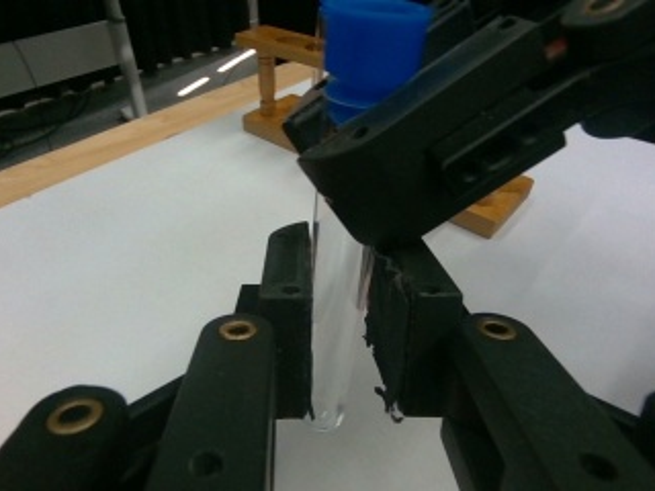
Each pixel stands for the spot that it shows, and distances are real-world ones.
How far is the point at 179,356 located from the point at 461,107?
197 millimetres

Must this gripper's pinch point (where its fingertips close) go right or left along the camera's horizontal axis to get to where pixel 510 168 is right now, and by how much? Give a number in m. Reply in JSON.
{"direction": "right", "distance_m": 0.029}

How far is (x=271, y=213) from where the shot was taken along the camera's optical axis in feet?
1.040

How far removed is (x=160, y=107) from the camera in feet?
6.209

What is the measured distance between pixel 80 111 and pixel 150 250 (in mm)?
1899

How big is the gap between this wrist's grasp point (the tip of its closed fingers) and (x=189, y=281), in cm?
17.3

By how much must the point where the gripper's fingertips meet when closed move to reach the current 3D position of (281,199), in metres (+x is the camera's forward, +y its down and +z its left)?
(0.216, -0.042, 0.037)

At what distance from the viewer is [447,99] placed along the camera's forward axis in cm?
6.6

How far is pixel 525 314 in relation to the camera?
0.254 metres

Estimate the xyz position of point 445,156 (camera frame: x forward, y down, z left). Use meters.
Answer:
(0.075, -0.015, -0.019)

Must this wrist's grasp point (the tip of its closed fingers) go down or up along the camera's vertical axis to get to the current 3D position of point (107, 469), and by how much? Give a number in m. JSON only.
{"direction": "down", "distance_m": 0.019}

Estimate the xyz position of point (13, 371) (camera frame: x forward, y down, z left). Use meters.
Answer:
(0.212, 0.063, 0.158)

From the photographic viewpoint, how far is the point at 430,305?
7.4 centimetres

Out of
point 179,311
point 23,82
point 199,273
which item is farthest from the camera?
point 23,82

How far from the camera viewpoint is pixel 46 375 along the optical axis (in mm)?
211

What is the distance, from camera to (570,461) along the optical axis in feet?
0.157

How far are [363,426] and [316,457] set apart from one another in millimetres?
25

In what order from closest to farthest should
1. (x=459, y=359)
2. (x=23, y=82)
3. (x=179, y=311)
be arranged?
(x=459, y=359) → (x=179, y=311) → (x=23, y=82)

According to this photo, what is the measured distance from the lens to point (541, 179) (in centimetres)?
35.9

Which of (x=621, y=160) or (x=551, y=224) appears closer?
(x=551, y=224)

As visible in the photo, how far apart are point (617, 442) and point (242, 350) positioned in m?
0.048

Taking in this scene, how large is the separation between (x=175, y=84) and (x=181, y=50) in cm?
28.5

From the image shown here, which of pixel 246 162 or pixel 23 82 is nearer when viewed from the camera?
pixel 246 162

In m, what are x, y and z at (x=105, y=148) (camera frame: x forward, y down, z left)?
(0.422, -0.095, 0.218)

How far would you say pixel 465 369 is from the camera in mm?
69

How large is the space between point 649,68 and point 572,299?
0.223 meters

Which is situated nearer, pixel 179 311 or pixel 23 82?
pixel 179 311
